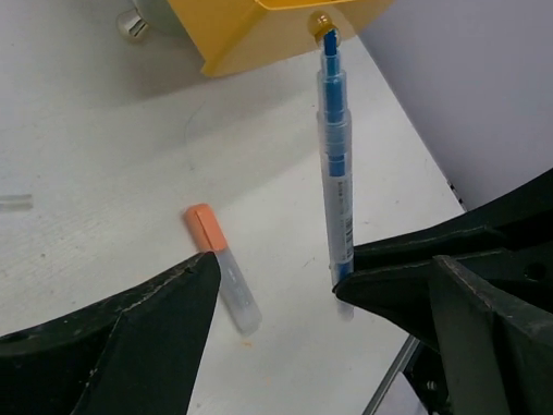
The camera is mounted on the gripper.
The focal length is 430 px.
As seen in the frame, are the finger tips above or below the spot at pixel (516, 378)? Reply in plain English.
In the frame, the finger tips are above the spot at pixel (516, 378).

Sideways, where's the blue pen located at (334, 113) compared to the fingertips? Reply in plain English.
About 0.005 m right, I think.

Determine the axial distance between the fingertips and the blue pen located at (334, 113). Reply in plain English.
Around 0.016 m to go.

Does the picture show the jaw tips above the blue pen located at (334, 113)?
No.

